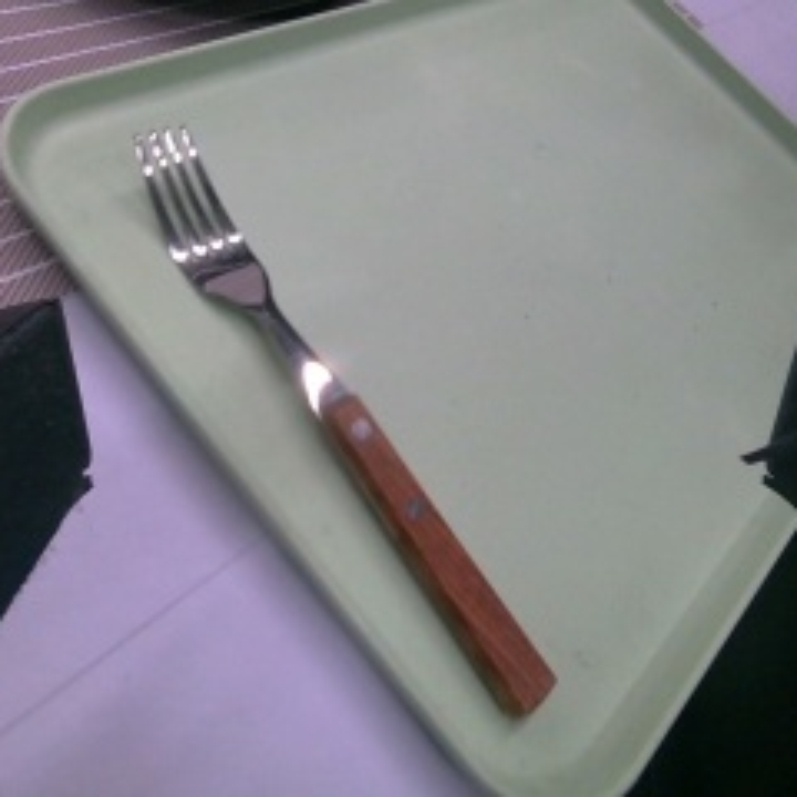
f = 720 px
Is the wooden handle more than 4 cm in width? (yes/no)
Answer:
No
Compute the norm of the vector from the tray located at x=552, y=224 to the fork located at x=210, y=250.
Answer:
The direct distance between the tray located at x=552, y=224 and the fork located at x=210, y=250 works out to 14.6 cm.
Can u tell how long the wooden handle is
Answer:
At full length, the wooden handle measures close to 10.0 cm.
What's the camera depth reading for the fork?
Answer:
Measured from the camera, the fork is 23.0 cm away.
